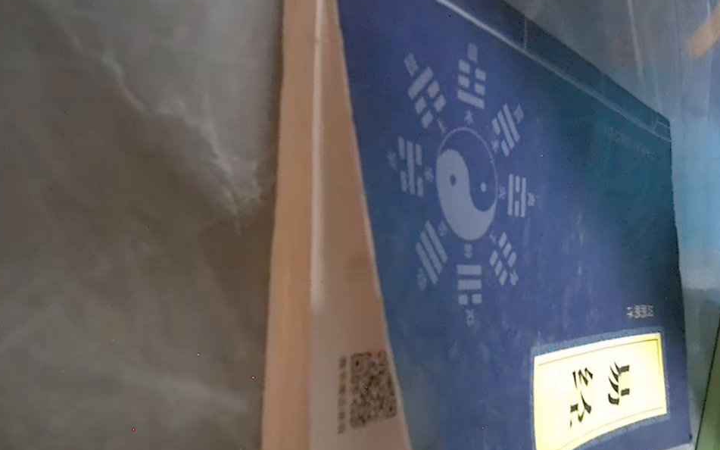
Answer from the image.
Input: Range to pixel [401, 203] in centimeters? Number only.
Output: 10.7
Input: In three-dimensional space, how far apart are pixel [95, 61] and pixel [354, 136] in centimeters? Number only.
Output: 4.1
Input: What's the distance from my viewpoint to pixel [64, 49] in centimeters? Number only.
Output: 7.8
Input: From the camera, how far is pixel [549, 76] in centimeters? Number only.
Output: 15.6
